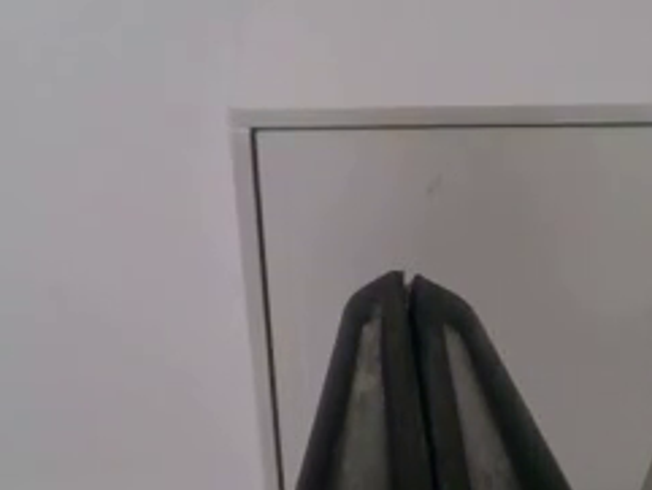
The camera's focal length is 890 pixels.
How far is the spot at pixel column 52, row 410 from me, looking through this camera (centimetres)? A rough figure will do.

102

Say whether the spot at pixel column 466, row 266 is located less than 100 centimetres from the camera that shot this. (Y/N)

Y

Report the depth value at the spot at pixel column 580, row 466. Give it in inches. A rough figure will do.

24

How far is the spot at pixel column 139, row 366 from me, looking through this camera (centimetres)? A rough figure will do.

97

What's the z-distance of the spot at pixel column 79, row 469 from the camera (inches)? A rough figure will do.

43

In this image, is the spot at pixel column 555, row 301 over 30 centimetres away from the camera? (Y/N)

Y

